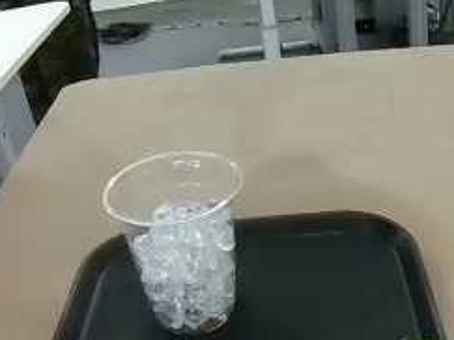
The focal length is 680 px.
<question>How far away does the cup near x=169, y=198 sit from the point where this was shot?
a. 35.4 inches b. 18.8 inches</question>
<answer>b</answer>
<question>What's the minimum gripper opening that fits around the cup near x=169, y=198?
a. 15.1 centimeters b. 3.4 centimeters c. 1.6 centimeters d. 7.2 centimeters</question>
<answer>d</answer>
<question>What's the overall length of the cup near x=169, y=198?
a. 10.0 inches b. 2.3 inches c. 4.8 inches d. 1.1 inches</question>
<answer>c</answer>
